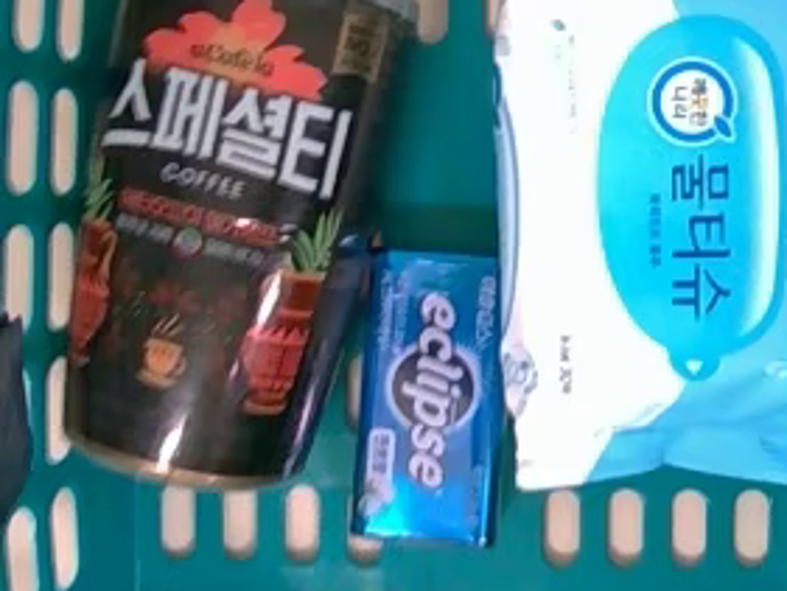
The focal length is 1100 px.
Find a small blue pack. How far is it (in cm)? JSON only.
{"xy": [432, 413], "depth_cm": 28.4}
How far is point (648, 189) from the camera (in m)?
0.26
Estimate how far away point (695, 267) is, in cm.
25.6
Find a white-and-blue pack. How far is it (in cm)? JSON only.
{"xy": [670, 37], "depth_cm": 25.6}
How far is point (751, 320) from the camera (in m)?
0.26
